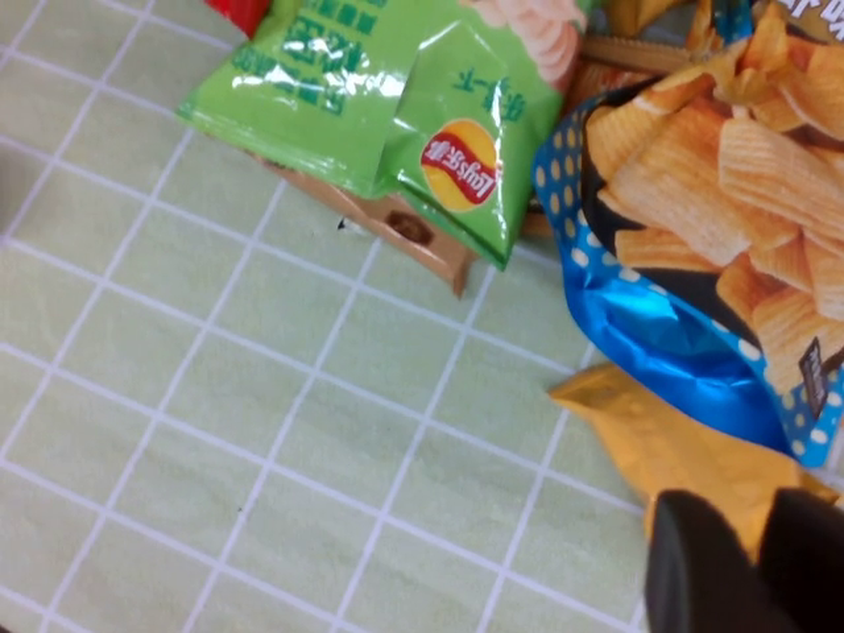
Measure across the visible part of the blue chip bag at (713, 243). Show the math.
Physical size ≈ 14.1 cm
Opposite edges: (639, 86), (818, 465)
Size in pixels = √((818 - 639)² + (465 - 86)²) = 419 px
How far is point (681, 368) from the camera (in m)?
0.278
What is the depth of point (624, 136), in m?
0.276
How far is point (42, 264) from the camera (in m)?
0.332
